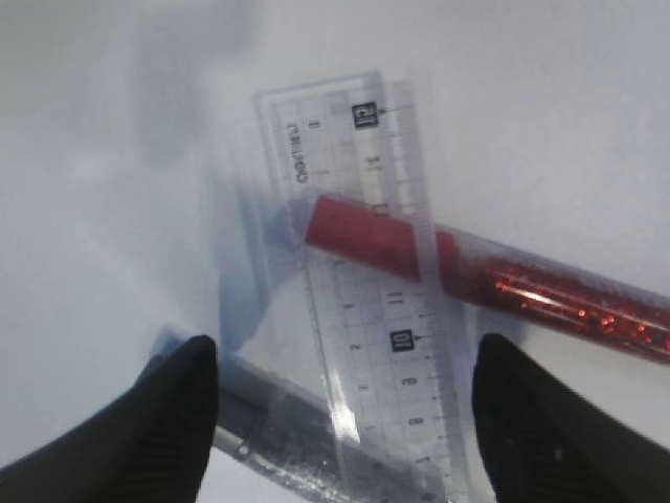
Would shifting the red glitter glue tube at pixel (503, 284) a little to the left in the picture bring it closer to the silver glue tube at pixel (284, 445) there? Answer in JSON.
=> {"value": "yes"}
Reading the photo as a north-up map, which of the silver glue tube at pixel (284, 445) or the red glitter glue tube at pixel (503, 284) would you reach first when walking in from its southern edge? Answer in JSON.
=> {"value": "the silver glue tube"}
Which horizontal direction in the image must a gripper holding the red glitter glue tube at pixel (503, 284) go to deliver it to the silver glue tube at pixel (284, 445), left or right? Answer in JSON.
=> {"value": "left"}
